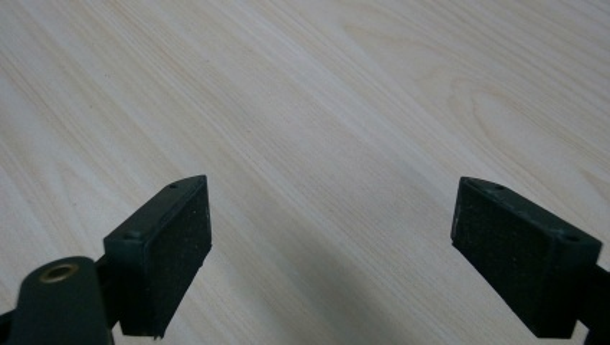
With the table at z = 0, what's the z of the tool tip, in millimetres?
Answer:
I'd estimate 44 millimetres.
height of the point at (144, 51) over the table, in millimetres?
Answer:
It's 0 millimetres up.
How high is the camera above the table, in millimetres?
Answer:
It's 153 millimetres up.
